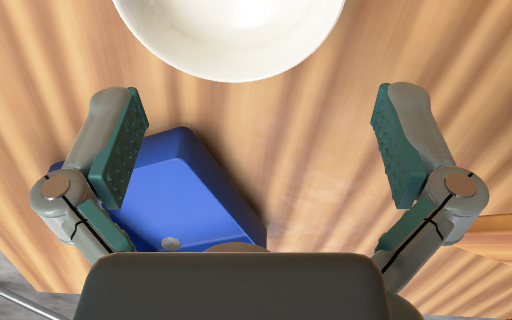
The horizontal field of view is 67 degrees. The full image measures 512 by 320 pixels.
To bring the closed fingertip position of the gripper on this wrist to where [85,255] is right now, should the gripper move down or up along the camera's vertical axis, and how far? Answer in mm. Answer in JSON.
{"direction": "down", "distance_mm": 38}

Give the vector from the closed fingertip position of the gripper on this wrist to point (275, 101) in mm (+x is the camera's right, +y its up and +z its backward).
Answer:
(17, 36, -235)

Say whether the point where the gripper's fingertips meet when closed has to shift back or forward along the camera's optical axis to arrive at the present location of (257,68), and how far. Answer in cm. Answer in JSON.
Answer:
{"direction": "forward", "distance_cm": 14.8}

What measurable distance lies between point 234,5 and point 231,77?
0.052 metres

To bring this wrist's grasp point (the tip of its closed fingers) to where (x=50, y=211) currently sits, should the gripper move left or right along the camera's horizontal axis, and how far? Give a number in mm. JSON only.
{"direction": "left", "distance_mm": 46}

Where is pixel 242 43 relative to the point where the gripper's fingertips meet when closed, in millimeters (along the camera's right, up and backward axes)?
(-10, 66, -159)

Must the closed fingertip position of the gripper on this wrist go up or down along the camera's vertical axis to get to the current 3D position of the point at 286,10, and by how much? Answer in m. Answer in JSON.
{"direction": "up", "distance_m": 0.085}

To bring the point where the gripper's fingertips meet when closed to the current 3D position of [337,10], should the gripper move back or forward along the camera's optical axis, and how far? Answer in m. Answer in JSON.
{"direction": "forward", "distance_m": 0.107}

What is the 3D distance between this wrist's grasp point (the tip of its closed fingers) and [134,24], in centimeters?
15.6

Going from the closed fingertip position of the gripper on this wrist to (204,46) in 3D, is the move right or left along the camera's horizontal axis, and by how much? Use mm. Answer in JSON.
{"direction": "left", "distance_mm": 37}

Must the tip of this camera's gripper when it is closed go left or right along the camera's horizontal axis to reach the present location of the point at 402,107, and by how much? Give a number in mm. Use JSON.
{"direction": "right", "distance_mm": 38}

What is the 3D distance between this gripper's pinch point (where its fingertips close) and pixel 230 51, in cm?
16.9

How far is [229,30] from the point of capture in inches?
10.99

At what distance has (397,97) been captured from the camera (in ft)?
0.345

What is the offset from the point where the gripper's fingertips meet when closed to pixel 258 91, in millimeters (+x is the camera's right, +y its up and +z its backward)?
(2, 43, -227)

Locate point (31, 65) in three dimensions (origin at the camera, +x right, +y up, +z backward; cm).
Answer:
(-19.1, 8.1, -33.1)

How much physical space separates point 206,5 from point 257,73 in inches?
2.40

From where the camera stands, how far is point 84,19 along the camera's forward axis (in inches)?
11.66

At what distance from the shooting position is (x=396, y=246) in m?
0.078

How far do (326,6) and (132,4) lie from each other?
0.388ft
